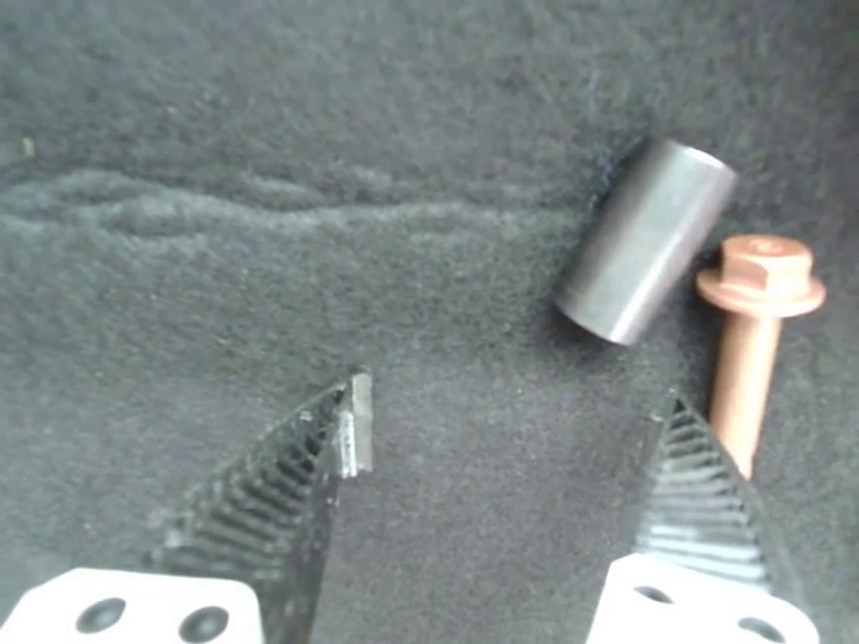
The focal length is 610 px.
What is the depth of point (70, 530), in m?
0.146
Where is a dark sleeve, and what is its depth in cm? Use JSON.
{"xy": [646, 242], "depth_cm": 11.4}
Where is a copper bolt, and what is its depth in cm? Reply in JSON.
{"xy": [752, 336], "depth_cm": 12.6}
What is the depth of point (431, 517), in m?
0.149
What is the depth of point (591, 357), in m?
0.136
